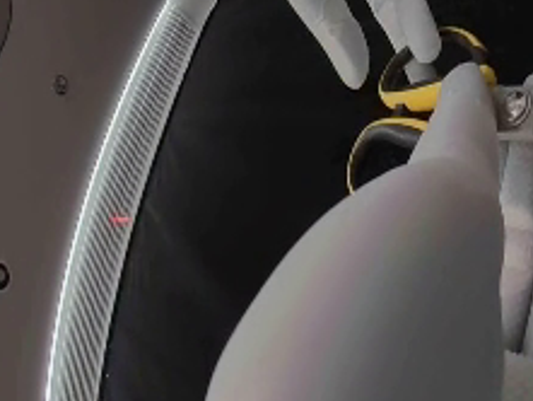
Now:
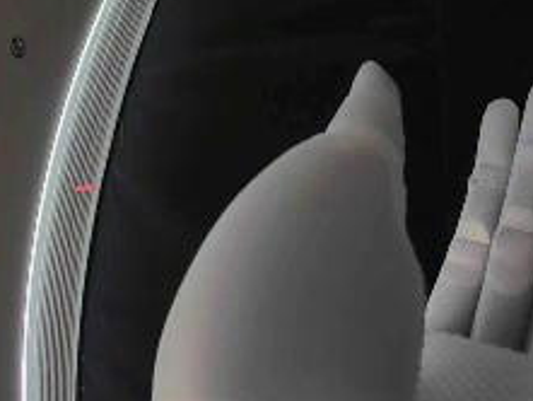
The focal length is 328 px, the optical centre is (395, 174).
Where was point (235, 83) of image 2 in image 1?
[255, 144]
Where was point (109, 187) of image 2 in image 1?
[142, 221]
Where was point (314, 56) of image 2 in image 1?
[326, 129]
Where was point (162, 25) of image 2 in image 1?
[200, 70]
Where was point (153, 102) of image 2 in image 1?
[185, 147]
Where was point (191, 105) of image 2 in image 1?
[217, 157]
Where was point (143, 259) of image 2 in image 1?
[165, 297]
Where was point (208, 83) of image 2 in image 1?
[233, 139]
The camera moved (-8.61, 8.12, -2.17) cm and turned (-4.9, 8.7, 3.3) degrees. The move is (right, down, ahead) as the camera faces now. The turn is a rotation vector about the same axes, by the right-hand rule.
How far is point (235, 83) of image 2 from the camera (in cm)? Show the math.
In image 1: (255, 144)
Lens distortion: too large to triangulate
Depth by eye: about 78.0 cm
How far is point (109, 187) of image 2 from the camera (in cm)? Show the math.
In image 1: (142, 221)
Lens distortion: too large to triangulate
Depth by eye: about 93.2 cm
